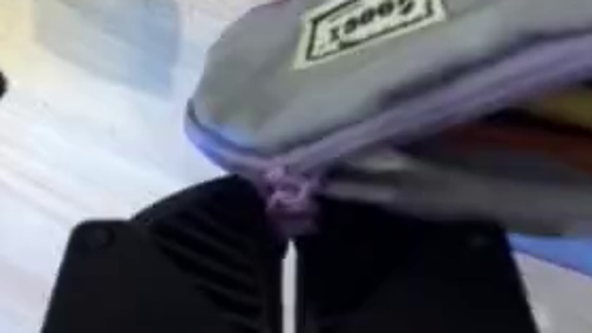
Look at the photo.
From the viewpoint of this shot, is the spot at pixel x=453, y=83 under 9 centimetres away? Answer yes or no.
No
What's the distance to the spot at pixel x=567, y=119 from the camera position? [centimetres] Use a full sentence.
The spot at pixel x=567, y=119 is at a depth of 18.7 centimetres.
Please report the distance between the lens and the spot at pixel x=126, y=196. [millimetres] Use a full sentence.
In this image, the depth of the spot at pixel x=126, y=196 is roughly 307 millimetres.
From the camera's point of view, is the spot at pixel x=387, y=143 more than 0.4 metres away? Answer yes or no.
No
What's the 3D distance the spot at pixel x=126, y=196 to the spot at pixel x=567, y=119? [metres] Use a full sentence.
The spot at pixel x=126, y=196 and the spot at pixel x=567, y=119 sit about 0.180 metres from each other.
